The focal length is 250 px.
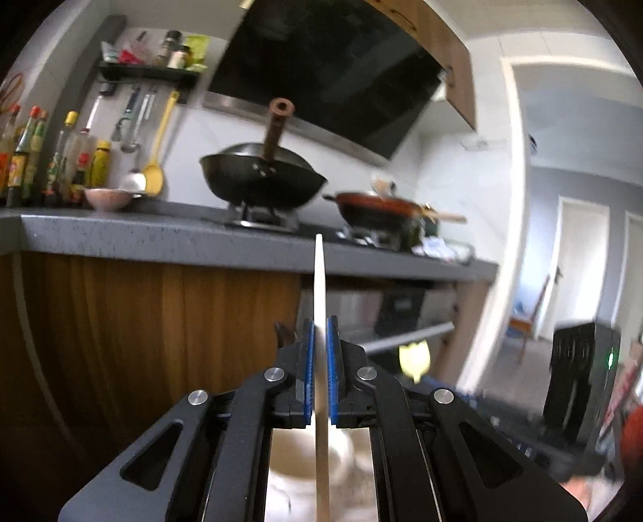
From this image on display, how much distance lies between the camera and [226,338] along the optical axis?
35.0 cm

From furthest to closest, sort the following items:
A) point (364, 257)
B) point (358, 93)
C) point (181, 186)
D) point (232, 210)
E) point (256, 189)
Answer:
point (358, 93)
point (181, 186)
point (232, 210)
point (256, 189)
point (364, 257)

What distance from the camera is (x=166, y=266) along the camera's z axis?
280 mm

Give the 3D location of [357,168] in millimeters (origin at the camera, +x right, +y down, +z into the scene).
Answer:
(174, -468, 1132)

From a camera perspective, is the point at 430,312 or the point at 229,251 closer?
the point at 229,251

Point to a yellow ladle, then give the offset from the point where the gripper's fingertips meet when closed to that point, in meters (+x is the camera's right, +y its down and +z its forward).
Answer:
(153, 163), offset (-0.556, -0.371, 0.501)

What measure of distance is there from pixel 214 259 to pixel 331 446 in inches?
9.74

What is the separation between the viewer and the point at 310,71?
697 millimetres

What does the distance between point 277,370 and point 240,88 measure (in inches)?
36.00

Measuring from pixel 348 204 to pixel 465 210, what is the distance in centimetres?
74.1

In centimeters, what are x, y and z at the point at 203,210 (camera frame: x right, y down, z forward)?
(-40.4, -18.7, 76.9)

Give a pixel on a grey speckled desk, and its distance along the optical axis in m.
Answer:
(161, 237), 0.247 m

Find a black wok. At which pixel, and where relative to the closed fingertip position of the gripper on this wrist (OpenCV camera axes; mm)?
(261, 181), offset (-133, -221, 388)

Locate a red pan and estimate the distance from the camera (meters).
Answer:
(377, 204), 0.758 meters

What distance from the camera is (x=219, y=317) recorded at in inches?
13.29

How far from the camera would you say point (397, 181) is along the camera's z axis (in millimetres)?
1299

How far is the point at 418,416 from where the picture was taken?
6.5cm

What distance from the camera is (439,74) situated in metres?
0.798

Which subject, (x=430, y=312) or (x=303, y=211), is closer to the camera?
(x=430, y=312)

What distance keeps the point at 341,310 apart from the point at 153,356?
0.344m

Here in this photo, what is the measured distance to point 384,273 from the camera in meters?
0.474

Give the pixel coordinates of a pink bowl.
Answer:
(107, 198)

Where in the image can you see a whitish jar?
(288, 474)
